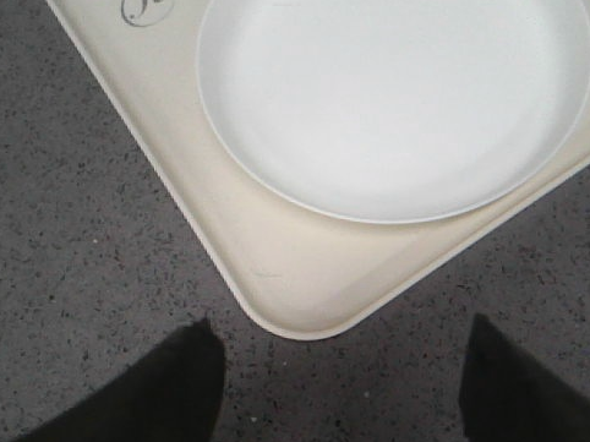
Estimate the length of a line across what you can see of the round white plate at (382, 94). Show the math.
True span ≈ 17.6 cm
Opposite edges: (201, 94), (586, 94)
Span in pixels = 586 - 201 = 385 px
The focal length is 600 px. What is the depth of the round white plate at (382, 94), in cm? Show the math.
Depth = focal length × true span / span in pixels = 600 × 17.6 / 385 = 27.4 cm
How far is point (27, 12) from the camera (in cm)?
33.0
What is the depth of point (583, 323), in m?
0.248
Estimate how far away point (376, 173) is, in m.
0.278
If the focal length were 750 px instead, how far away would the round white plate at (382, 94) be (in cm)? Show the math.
Depth = focal length × true span / span in pixels = 750 × 17.6 / 385 = 34.3 cm
